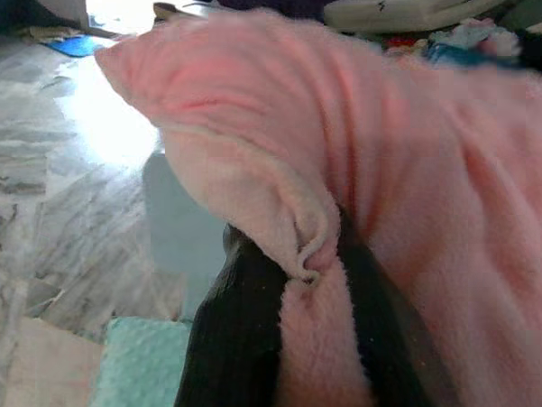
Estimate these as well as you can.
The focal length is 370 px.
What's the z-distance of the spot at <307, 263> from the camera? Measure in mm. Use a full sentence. The depth of the spot at <307, 263> is 63 millimetres.
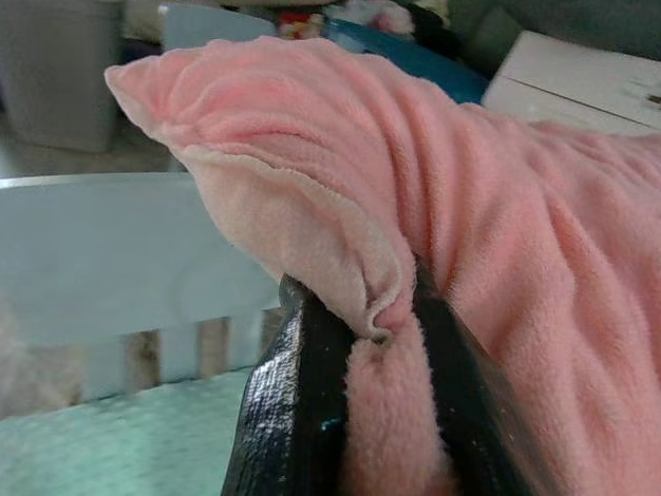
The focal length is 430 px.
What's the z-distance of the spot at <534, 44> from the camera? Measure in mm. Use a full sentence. The depth of the spot at <534, 44> is 901 millimetres.
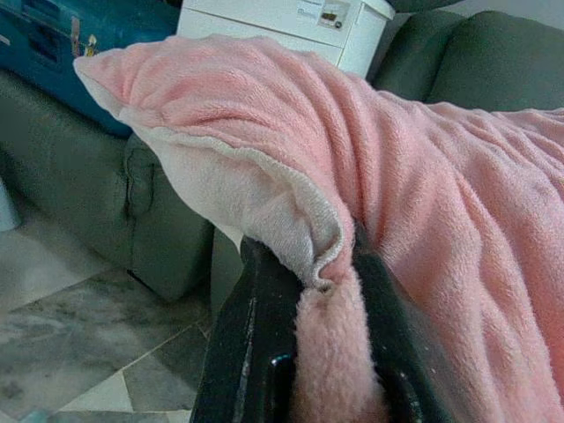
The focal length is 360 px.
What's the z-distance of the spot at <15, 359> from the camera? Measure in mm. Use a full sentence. The depth of the spot at <15, 359> is 849 millimetres.
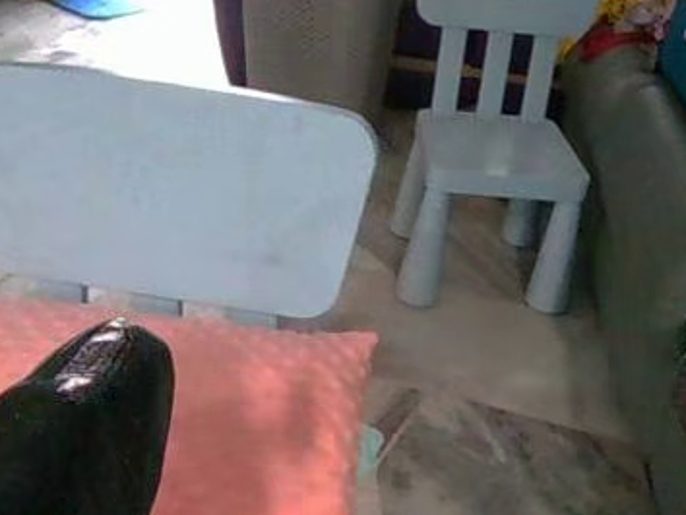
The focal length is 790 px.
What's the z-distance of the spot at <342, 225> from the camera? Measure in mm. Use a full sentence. The depth of the spot at <342, 225> is 672 millimetres.
